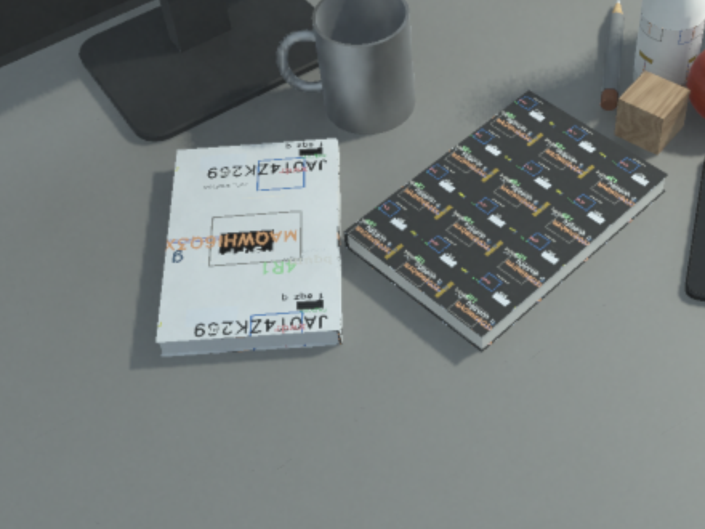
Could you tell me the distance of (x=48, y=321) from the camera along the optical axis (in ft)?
3.09

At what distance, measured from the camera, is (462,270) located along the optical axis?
0.91 m

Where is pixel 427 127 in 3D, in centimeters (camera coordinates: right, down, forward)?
(6.7, -12.3, 104.2)

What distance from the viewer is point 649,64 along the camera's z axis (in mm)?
1017

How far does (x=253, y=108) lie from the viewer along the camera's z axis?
3.537 ft

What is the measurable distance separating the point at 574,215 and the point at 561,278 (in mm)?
54

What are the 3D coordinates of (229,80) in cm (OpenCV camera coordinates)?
(-11.4, -17.1, 109.0)

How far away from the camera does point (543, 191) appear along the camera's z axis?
3.129 feet

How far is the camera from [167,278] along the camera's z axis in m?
0.93

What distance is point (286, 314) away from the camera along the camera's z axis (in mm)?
900

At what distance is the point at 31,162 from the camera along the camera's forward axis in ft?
3.48

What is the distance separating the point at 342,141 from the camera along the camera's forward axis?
40.95 inches

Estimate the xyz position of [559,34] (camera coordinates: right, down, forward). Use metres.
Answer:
(0.198, -0.219, 1.105)

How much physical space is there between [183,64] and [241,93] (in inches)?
2.89
